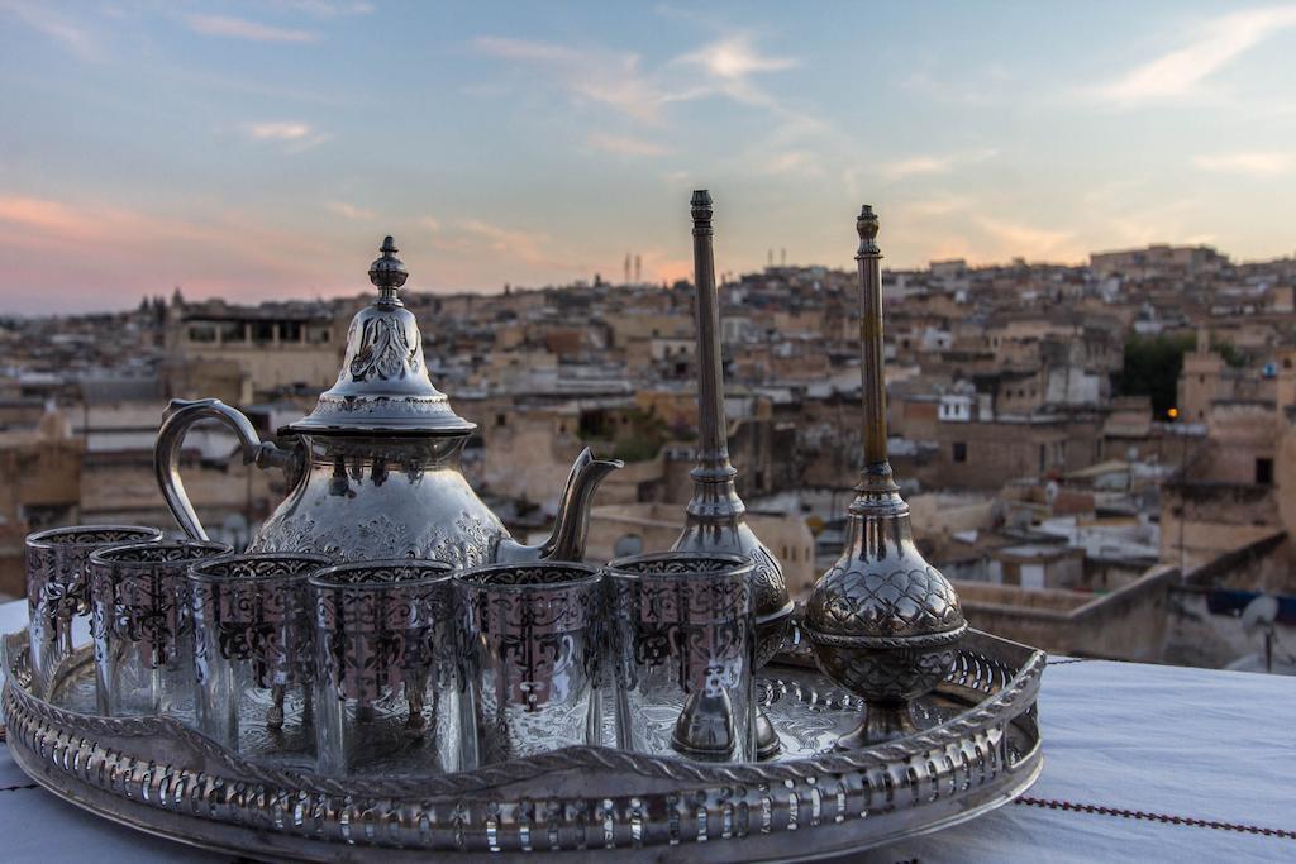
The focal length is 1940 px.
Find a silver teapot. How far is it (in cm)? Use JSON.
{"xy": [380, 459], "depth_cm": 97.1}
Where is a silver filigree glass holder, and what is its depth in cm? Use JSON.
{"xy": [385, 669], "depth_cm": 82.7}
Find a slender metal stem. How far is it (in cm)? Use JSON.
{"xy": [708, 353], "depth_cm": 96.1}
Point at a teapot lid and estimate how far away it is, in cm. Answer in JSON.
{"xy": [384, 372], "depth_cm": 100.2}
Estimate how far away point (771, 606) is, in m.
0.940
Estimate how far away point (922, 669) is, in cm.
90.2
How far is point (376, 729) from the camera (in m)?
0.842
